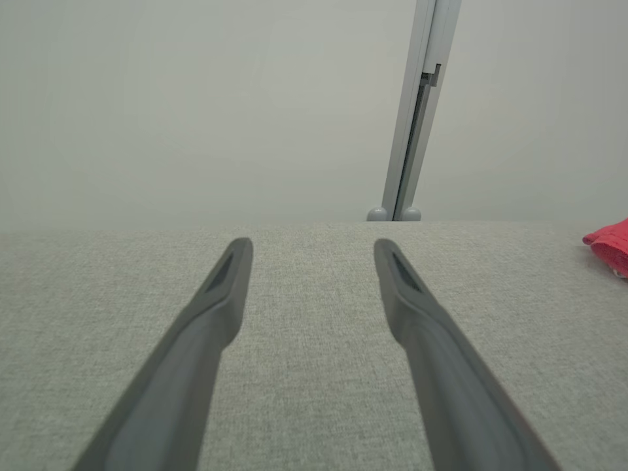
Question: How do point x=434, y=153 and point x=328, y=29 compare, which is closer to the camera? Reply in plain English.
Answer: Checking point x=434, y=153 against point x=328, y=29, the one with less depth is point x=328, y=29.

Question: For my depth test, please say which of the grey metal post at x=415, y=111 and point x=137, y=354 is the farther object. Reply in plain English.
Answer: In this photo, of the grey metal post at x=415, y=111 and point x=137, y=354, the more distant one is the grey metal post at x=415, y=111.

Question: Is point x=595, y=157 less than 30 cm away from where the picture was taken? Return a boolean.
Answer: false

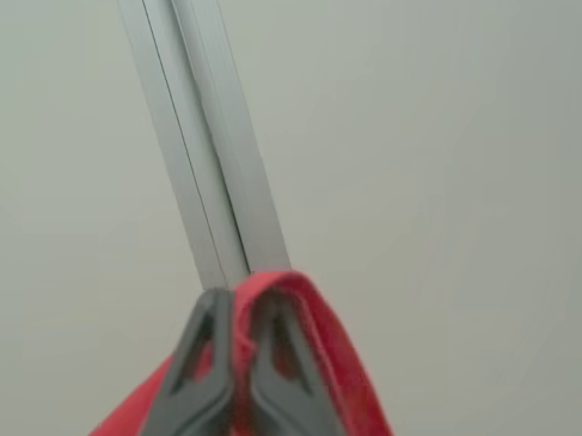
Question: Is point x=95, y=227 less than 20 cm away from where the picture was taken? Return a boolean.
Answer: false

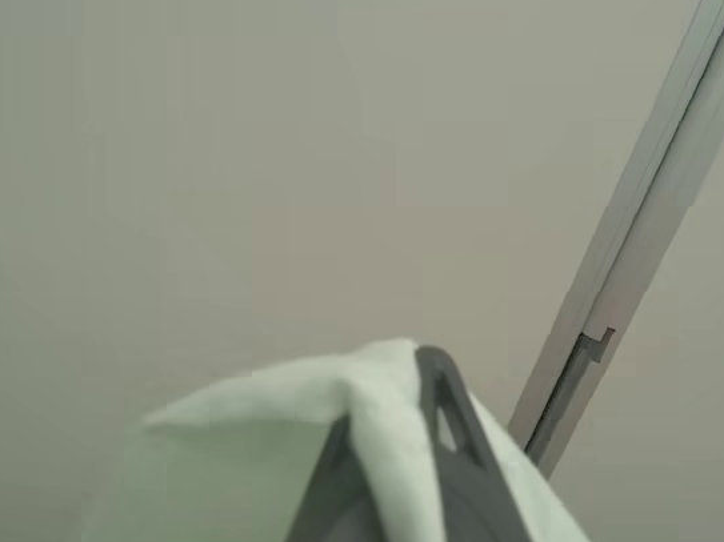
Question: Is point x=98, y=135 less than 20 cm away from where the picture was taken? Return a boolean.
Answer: false

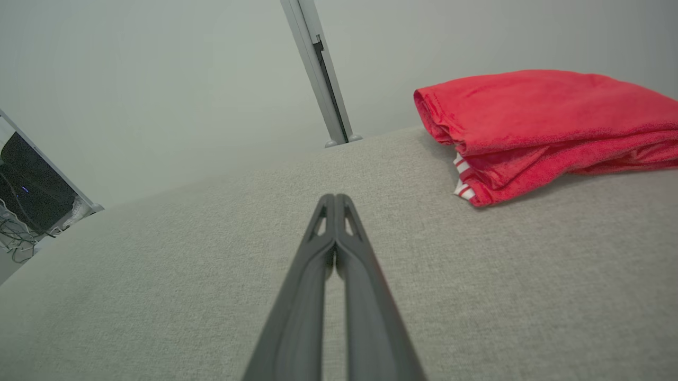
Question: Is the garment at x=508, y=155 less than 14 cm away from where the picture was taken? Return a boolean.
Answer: false

